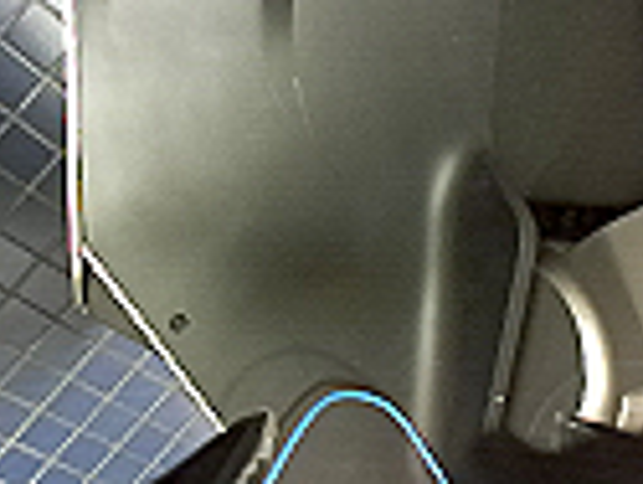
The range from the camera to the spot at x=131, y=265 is 23.0 cm.
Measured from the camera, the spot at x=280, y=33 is 23.5 cm away.
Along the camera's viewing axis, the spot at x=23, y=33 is 44.9 cm out.
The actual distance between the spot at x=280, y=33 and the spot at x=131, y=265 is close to 13.8 cm.
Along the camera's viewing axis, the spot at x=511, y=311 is 24.2 cm out.
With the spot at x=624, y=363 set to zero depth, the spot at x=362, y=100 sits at 4.9 cm.
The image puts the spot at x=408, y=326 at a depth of 27.5 cm.
